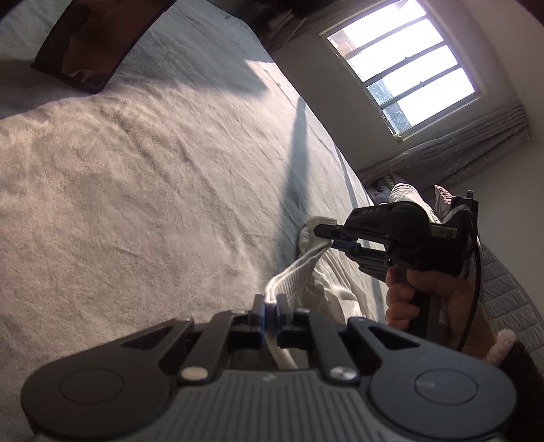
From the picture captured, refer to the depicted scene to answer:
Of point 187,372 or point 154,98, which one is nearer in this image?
point 187,372

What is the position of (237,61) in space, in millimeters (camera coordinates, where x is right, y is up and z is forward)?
(-79, 455, 530)

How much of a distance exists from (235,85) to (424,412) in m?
0.490

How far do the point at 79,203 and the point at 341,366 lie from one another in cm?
13.3

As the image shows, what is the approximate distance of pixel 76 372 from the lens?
0.154ft

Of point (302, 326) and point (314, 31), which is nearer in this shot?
point (302, 326)

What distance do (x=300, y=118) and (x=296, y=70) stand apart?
5.717ft

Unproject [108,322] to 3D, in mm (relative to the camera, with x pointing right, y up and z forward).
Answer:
(-70, -37, 92)

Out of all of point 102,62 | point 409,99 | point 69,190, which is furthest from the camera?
point 409,99

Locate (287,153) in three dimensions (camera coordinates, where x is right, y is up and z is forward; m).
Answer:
(0.034, 0.156, 0.442)

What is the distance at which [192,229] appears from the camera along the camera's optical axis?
164 mm

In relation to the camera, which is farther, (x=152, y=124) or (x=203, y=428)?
(x=152, y=124)

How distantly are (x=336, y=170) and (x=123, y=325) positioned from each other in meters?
0.897

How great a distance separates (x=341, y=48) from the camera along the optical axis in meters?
1.971

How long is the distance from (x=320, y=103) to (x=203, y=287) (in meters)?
2.498

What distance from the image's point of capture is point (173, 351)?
7.2 cm

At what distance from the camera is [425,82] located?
189.8 cm

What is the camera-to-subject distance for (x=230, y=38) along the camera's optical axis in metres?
0.665

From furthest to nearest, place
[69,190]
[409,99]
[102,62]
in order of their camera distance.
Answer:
[409,99] → [102,62] → [69,190]

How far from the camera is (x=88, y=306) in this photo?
0.087 metres

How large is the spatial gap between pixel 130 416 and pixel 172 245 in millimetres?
112

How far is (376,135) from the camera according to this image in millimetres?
2201

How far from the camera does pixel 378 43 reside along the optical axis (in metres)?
1.845
